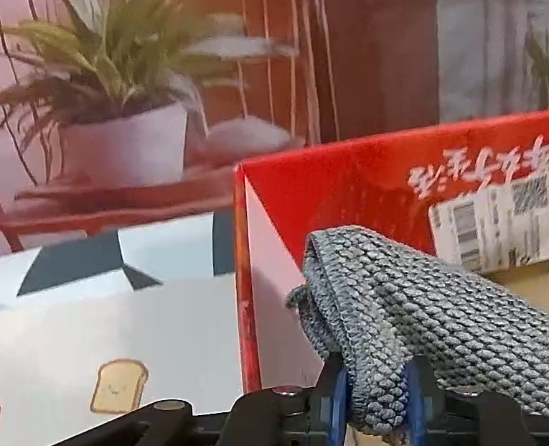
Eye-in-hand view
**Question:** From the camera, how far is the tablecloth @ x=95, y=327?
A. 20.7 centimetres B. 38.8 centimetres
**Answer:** B. 38.8 centimetres

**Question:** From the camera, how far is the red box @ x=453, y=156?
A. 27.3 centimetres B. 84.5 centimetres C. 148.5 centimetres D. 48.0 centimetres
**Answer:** A. 27.3 centimetres

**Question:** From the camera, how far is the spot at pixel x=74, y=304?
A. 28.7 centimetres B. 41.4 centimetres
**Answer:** B. 41.4 centimetres

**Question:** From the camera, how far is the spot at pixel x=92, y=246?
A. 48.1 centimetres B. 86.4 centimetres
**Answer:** A. 48.1 centimetres

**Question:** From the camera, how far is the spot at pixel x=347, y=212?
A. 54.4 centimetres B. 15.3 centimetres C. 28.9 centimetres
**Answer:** C. 28.9 centimetres

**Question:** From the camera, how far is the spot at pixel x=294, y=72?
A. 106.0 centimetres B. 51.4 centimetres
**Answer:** B. 51.4 centimetres

